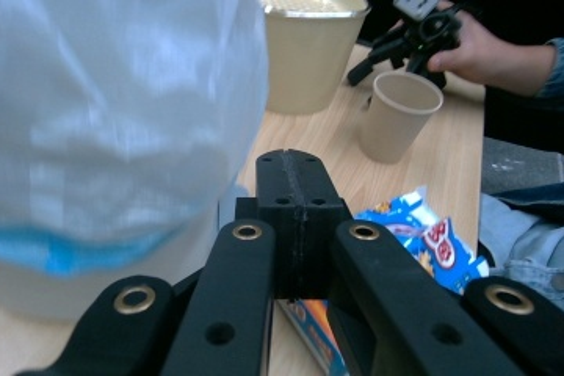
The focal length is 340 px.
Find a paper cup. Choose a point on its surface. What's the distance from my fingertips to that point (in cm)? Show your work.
Where the fingertips would meet: pixel (293, 194), depth ≈ 11.2 cm
Paper cup: pixel (408, 97), depth ≈ 39.1 cm
Forward = object depth − fingertip depth = 39.1 − 11.2 = 27.9 cm
Right of the fingertips ≈ 15.7 cm
Down from the fingertips ≈ -10.6 cm
Total distance = √(forward² + right² + down²) = √(27.9² + 15.7² + (-10.6)²) = 33.7 cm
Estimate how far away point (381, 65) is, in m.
0.561
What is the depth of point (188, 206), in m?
0.136
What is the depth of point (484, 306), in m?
0.058
